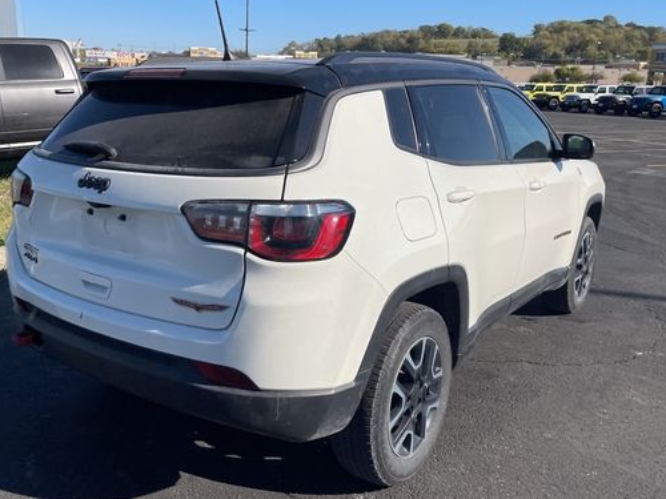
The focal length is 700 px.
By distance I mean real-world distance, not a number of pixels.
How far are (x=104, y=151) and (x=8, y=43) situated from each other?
7559 mm

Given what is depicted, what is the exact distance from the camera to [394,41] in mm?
54135

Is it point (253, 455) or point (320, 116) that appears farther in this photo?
point (253, 455)

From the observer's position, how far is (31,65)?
933 centimetres

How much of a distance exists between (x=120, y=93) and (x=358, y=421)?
176 cm

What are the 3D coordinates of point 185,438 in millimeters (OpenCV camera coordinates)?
(-728, 934, 3450)

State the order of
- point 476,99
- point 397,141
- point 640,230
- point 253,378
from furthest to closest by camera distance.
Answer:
point 640,230 → point 476,99 → point 397,141 → point 253,378

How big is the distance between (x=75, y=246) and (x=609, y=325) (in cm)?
398

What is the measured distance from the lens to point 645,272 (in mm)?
6780

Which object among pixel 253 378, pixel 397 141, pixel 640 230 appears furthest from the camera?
pixel 640 230

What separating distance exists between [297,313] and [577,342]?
3082mm

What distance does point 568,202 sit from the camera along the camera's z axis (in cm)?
470

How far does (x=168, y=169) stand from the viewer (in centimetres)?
262

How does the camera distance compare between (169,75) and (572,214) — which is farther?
(572,214)

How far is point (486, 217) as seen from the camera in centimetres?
345

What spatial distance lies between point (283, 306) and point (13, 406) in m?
2.05

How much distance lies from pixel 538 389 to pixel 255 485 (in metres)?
1.91

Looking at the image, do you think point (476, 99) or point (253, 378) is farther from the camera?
point (476, 99)

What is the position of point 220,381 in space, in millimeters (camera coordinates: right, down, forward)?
(-405, 474, 2510)

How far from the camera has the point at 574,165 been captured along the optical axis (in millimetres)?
4966

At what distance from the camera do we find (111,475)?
3.10m

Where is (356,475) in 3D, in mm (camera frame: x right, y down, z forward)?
(98, 965, 3007)

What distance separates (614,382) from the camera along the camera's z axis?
14.1 ft
